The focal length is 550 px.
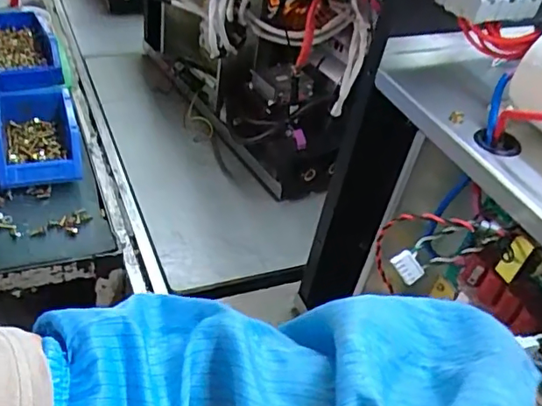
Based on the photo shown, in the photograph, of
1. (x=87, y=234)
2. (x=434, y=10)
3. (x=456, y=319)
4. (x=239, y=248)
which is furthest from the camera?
(x=239, y=248)

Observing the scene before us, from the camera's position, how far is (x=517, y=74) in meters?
0.380

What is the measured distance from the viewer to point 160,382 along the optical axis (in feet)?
0.809

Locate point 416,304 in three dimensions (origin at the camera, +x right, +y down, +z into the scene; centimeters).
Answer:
(7.1, 5.0, 27.9)

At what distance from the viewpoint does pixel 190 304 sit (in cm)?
27.6

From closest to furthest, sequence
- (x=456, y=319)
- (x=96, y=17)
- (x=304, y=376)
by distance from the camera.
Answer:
(x=304, y=376) → (x=456, y=319) → (x=96, y=17)

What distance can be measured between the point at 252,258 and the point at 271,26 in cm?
34.1

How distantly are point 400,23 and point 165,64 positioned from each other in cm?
62.9

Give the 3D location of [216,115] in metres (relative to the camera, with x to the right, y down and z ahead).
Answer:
(-0.093, -0.150, 0.930)

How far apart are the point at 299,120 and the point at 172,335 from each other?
570mm

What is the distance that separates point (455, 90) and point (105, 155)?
0.537 meters

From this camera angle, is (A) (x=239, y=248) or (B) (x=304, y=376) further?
(A) (x=239, y=248)

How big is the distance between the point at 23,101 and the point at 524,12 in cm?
64.5

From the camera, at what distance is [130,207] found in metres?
0.739

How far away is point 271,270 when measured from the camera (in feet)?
2.330

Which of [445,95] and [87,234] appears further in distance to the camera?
[87,234]

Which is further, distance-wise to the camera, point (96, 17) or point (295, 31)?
point (96, 17)

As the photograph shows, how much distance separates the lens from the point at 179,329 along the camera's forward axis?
269mm

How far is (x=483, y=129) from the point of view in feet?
1.269

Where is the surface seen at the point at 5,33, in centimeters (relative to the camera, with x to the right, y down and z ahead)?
(-41.4, -26.5, 81.7)

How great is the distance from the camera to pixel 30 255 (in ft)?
2.073

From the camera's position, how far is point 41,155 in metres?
0.738

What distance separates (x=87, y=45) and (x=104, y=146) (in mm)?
384
